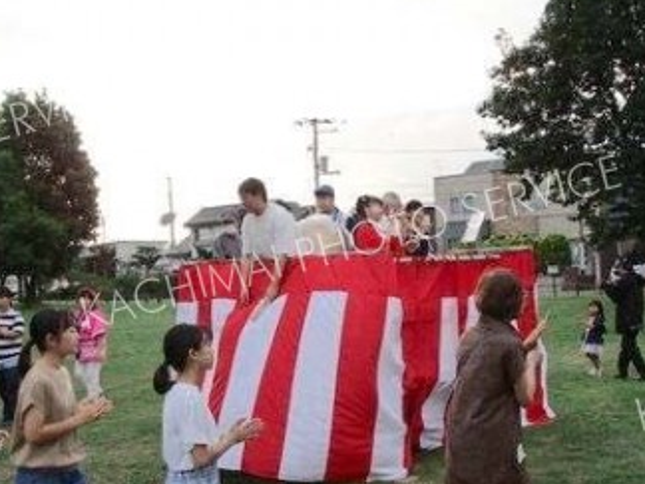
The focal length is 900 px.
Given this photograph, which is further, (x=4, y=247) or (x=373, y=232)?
(x=4, y=247)

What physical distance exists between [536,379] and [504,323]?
18.0ft

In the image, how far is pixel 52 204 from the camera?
52.6 meters

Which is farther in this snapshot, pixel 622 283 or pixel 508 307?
pixel 622 283

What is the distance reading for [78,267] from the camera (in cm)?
5399

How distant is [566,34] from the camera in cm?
2791

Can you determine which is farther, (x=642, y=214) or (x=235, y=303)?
(x=642, y=214)

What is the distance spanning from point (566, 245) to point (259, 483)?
133 ft

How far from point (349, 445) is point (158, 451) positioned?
291 centimetres

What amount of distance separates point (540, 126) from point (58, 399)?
85.7ft

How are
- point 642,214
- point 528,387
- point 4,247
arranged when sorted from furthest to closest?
point 4,247
point 642,214
point 528,387

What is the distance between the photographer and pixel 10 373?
11.4 meters

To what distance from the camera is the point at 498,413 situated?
4.52m

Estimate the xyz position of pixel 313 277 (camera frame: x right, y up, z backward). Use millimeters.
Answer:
(-75, -314, -7846)

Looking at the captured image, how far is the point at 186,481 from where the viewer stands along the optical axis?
4.26 m

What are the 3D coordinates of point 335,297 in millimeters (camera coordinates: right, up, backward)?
(114, -481, -7743)

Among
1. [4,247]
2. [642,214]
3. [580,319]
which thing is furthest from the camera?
[4,247]

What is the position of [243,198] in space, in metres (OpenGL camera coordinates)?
(-0.70, 0.39, -8.15)

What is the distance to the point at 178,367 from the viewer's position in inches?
170

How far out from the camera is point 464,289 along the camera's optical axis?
8.86 metres

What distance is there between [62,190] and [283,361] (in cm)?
4831

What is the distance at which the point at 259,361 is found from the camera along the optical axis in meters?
7.84

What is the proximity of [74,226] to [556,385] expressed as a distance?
145 feet
